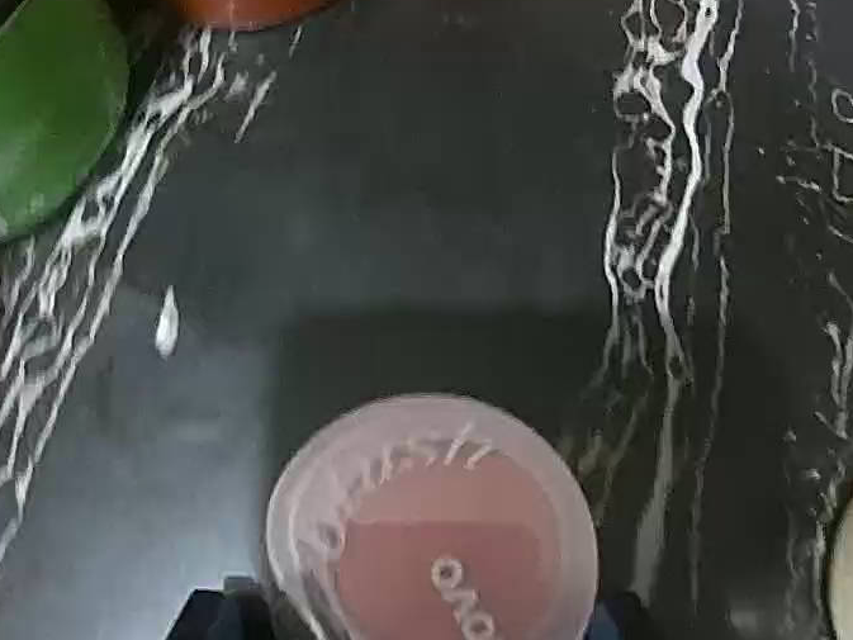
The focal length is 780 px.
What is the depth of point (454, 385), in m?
0.14
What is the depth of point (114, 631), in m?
0.13
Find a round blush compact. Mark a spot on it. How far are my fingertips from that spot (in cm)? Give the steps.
Where the fingertips would meet: at (415, 600), depth: about 13.1 cm
Round blush compact: at (430, 532), depth: about 11.7 cm
Forward = object depth - fingertip depth = 11.7 - 13.1 = -1.4 cm
Right of the fingertips: about 0.2 cm
Down from the fingertips: about -1.4 cm
Straight-line distance = sqrt(forward^2 + right^2 + down^2) = sqrt((-1.4)^2 + 0.2^2 + (-1.4)^2) = 2.0 cm
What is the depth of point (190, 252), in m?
0.15
